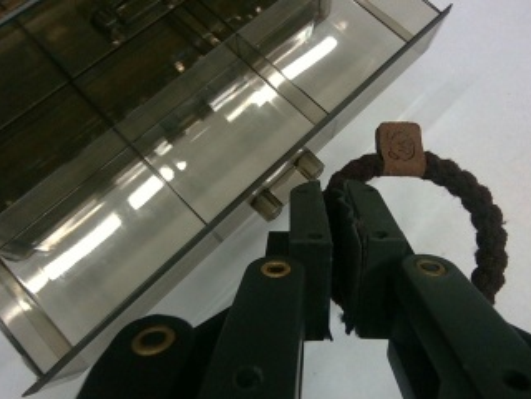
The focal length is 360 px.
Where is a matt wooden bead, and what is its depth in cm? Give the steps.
Pixel: (400, 150)
Opposite edges: (400, 122), (400, 175)
Span in the image = 175 - 122 = 53 px
Physical span ~ 1.5 cm
Depth = focal length * physical span / span in the image = 360 * 1.5 / 53 = 10.2 cm
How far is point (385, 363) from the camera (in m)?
0.171
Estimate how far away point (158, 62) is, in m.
0.225
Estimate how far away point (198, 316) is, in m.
0.179
